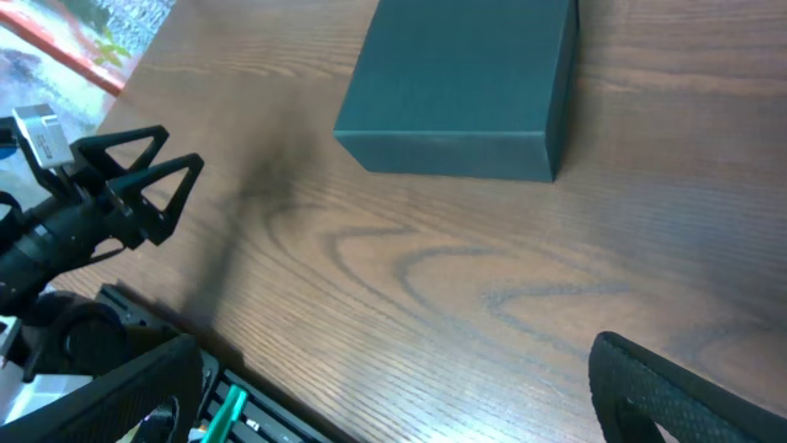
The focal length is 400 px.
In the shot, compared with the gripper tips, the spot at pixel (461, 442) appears lower.
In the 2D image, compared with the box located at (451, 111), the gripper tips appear lower.
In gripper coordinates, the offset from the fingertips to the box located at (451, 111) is 0.051 metres right, 0.013 metres up and 0.278 metres forward.
